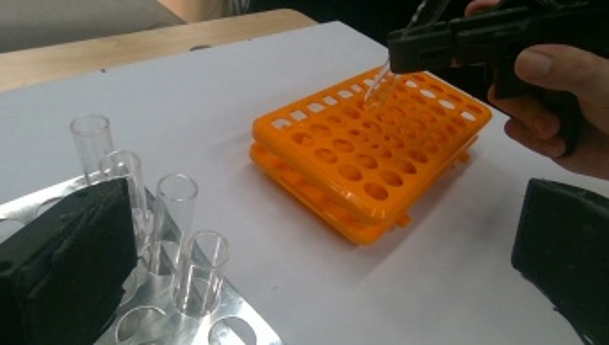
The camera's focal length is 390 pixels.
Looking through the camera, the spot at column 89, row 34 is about 168.9cm away.
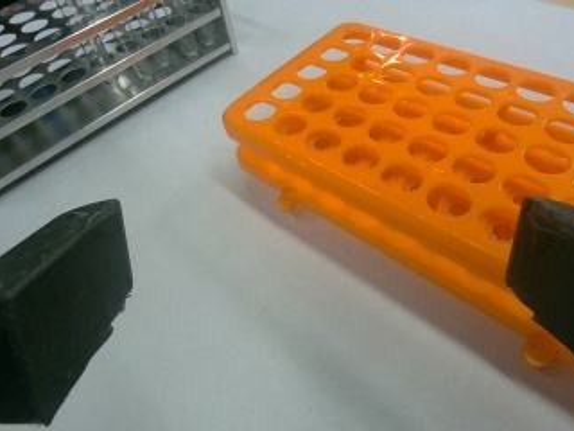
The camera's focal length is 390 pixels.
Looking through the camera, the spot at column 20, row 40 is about 25.7cm away.
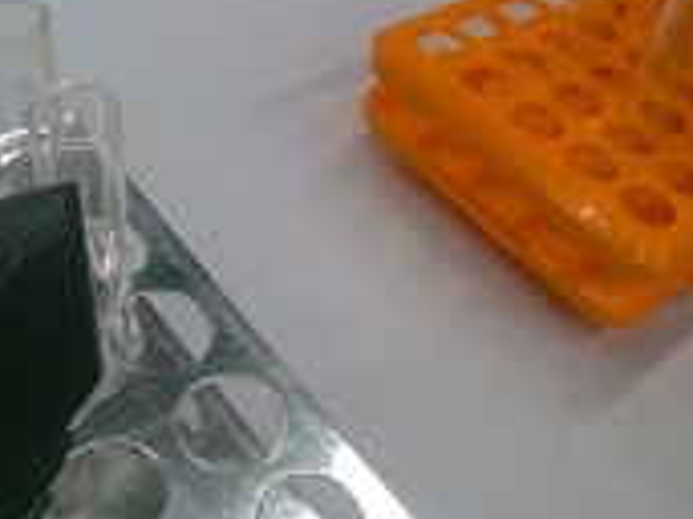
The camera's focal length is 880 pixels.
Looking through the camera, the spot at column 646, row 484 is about 25.0cm away.
